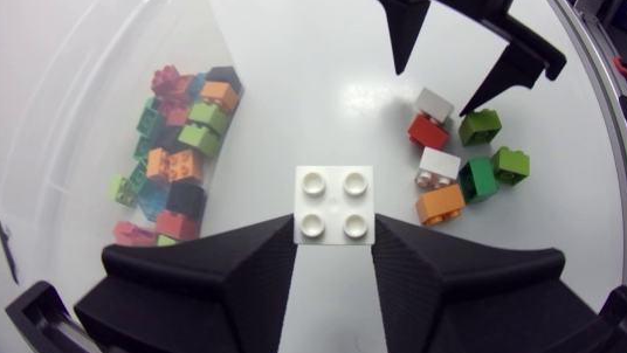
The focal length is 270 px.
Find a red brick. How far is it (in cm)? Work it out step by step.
Pixel: (427, 132)
Opposite edges: (412, 123), (444, 143)
Size in pixels = √((444 - 412)² + (143 - 123)²) = 38 px
Physical size ≈ 3.1 cm
Distance = focal length · physical size / size in pixels = 270 · 3.1 / 38 = 22.0 cm
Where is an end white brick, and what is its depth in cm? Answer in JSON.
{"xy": [434, 102], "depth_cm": 21.9}
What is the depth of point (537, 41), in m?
0.14
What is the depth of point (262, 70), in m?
0.31
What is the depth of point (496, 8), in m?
0.13
